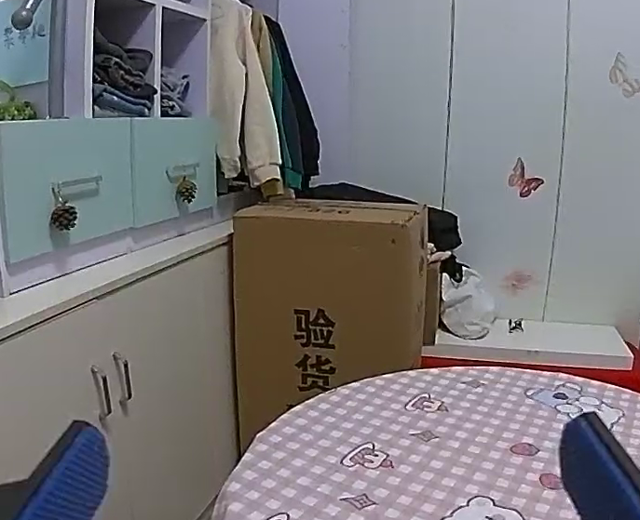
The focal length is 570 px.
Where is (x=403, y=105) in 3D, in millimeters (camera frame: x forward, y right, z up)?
(1915, 288, 533)

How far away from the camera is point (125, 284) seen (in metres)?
1.034

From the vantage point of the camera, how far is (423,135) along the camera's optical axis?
1919 millimetres

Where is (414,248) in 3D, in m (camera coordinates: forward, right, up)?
(1.345, 0.222, 0.027)

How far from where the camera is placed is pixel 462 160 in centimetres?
190.4

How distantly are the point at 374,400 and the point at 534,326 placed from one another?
1334 mm

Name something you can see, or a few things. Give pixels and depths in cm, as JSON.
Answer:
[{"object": "box", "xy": [327, 294], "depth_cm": 136.7}, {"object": "cabinets", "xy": [29, 443], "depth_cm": 79.0}]

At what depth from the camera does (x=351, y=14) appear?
1.890 metres

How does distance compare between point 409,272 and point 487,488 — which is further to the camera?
point 409,272

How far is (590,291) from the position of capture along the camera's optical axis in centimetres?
186.9

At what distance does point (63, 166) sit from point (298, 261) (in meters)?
0.606

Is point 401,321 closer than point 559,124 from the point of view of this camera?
Yes

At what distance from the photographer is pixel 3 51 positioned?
3.488 feet

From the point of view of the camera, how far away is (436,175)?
1.937m

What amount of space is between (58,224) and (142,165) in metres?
0.301

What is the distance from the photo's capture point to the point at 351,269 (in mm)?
1340

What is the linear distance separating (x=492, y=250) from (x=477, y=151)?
350mm

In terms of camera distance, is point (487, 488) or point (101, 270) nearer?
point (487, 488)
